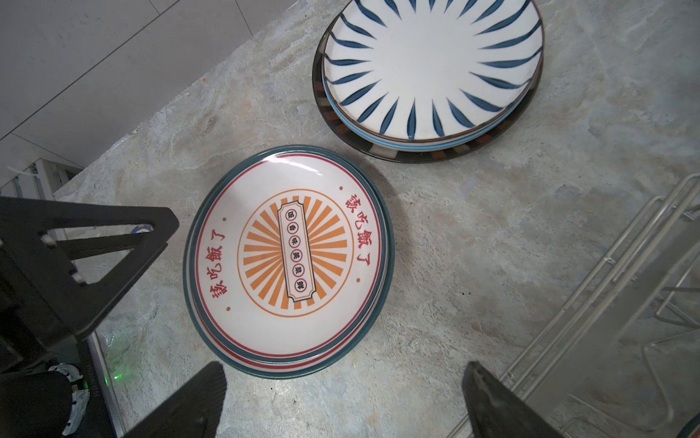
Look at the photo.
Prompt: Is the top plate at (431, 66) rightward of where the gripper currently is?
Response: Yes

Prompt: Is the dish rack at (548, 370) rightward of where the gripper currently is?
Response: Yes

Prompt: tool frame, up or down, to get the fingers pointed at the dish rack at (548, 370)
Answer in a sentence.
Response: To aim directly at the dish rack at (548, 370), the end effector must shift, in its own frame, down.

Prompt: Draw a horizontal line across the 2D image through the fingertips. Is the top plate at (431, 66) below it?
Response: No.

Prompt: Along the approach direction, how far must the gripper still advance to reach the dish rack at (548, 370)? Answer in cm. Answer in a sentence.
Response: To be level with the dish rack at (548, 370), the gripper must still advance 6.5 cm.

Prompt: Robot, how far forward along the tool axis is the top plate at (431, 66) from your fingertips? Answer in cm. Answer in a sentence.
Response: For the fingertips to be even with the top plate at (431, 66), the arm must advance 22.9 cm.

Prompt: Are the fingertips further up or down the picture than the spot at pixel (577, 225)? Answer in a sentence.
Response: The fingertips are further down in the picture.

